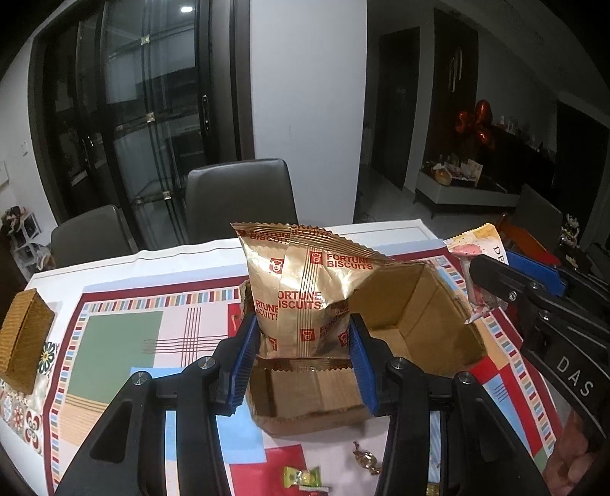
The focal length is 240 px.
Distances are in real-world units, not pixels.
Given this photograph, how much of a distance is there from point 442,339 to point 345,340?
22.1cm

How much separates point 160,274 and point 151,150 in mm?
1046

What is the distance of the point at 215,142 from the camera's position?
44.00 inches

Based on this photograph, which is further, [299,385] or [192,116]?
[192,116]

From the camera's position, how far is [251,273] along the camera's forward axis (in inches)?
3.73

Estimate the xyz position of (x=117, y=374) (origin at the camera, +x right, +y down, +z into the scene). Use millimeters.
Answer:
(-319, 199, 273)

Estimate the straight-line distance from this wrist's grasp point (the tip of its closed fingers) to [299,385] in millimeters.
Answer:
214

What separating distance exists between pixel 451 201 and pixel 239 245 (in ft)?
7.357

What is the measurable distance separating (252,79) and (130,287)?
3.386 feet

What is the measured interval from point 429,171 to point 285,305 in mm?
2492

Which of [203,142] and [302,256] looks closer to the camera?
[302,256]

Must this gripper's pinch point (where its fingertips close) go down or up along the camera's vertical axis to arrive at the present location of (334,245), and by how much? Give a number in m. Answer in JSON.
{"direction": "up", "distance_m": 0.041}

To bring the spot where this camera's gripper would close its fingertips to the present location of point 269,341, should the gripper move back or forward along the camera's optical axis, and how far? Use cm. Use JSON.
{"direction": "back", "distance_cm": 3.2}

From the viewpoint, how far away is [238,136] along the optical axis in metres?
1.071

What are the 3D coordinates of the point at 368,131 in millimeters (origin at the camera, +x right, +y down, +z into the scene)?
(968, -1868, 2955)

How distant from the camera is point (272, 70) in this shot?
847mm

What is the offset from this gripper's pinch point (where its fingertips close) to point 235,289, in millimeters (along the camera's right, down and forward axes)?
(-131, 23, 313)

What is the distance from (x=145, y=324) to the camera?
365mm

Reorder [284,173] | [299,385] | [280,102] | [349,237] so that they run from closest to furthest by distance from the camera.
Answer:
1. [299,385]
2. [349,237]
3. [284,173]
4. [280,102]

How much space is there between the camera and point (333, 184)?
1.320 meters

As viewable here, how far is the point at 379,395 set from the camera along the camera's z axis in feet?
0.215

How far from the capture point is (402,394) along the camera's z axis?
0.061 meters

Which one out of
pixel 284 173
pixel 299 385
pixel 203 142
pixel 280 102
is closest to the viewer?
pixel 299 385

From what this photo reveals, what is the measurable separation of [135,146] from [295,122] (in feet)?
3.121

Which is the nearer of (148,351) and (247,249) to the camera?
(247,249)

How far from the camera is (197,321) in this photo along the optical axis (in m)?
0.380

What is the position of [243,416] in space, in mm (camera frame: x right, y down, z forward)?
(-79, 211, 258)
